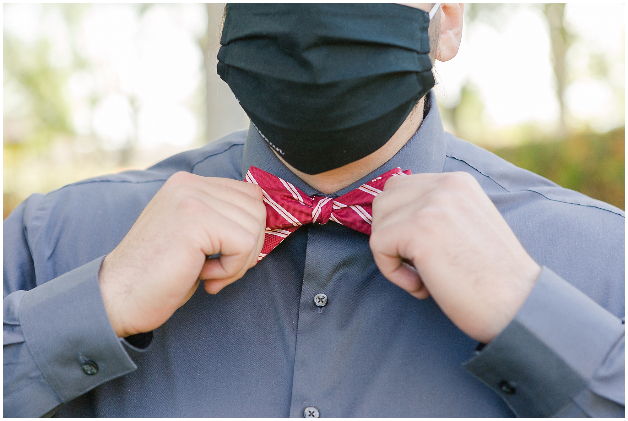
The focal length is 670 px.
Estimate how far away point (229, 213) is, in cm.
45.8
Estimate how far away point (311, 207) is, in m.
0.492
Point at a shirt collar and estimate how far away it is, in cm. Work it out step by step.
Position in the image: (407, 155)
Edge pixels: (243, 167), (445, 146)
Apparent size = √((445 - 243)² + (167 - 146)²) = 203 px
True size ≈ 16.5 cm
Depth = focal length × true size / apparent size = 670 × 16.5 / 203 = 54.5 cm
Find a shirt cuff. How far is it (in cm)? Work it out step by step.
Position in the image: (72, 333)
Edge pixels: (57, 277), (88, 389)
Apparent size = √((88 - 57)² + (389 - 277)²) = 116 px
True size ≈ 7.9 cm
Depth = focal length × true size / apparent size = 670 × 7.9 / 116 = 45.6 cm
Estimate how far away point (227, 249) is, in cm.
45.0
